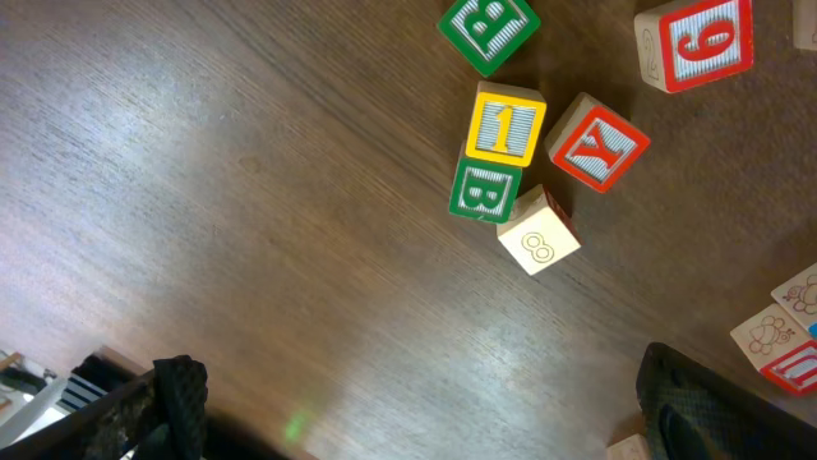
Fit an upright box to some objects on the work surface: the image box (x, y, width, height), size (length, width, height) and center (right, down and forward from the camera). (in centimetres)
1. wooden number block: [544, 93, 106, 100], [3.5, 3.0, 3.2], [8.5, -4.3, 19.4] cm
2. wooden number block: [497, 185, 84, 90], [3.4, 3.2, 3.1], [6.7, -0.4, 21.9] cm

